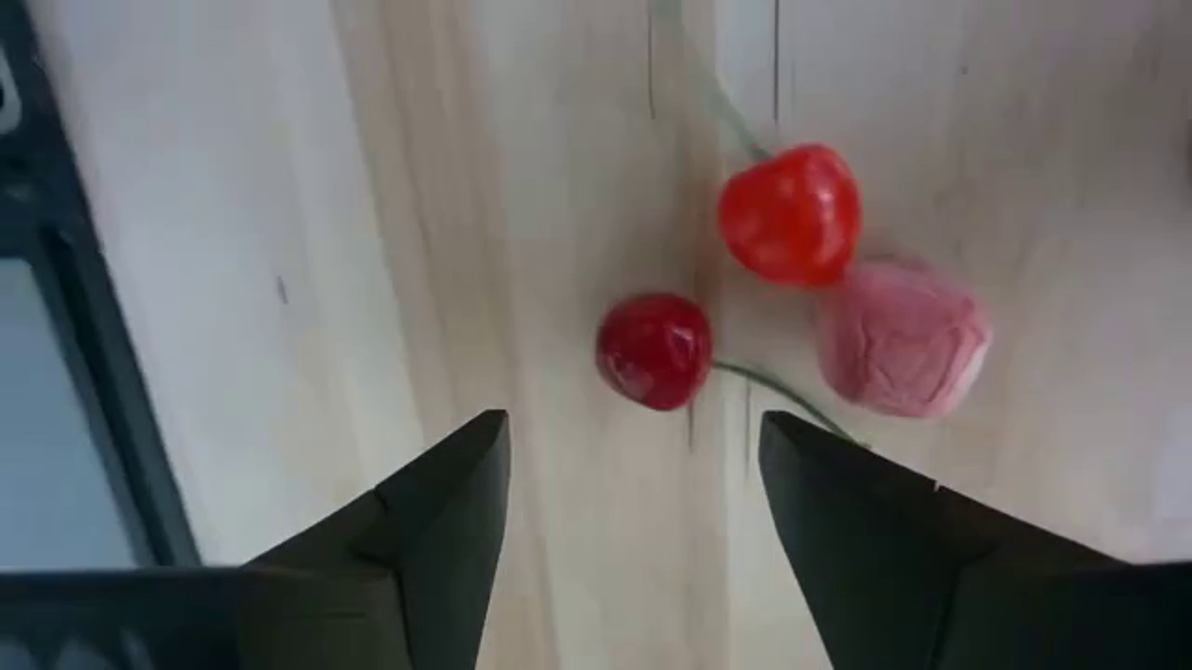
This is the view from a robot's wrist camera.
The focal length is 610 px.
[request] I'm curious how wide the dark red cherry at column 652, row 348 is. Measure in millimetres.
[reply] 24 mm
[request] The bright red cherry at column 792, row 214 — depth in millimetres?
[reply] 103 mm
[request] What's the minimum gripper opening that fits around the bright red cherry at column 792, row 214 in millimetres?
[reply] 24 mm
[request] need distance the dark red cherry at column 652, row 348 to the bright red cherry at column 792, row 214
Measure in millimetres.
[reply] 36 mm
